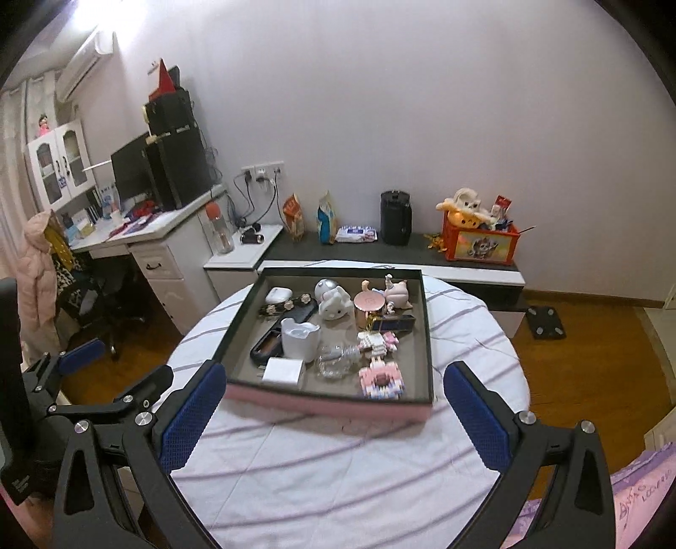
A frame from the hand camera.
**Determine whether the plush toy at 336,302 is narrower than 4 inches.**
Yes

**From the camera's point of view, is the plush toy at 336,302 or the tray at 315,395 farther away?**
plush toy

